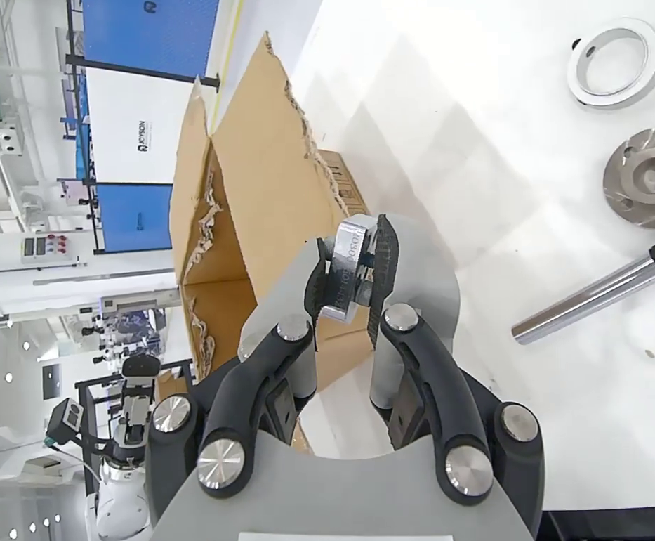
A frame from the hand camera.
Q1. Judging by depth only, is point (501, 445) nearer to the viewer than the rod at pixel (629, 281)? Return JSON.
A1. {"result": true}

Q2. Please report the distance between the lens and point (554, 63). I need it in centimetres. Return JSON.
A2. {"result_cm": 19.4}

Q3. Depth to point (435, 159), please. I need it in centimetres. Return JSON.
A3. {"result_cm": 29.7}

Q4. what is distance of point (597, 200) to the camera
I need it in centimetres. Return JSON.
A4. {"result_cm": 18.9}

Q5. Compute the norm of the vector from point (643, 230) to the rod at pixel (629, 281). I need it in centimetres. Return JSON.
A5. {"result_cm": 3.1}

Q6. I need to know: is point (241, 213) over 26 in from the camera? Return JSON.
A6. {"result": false}

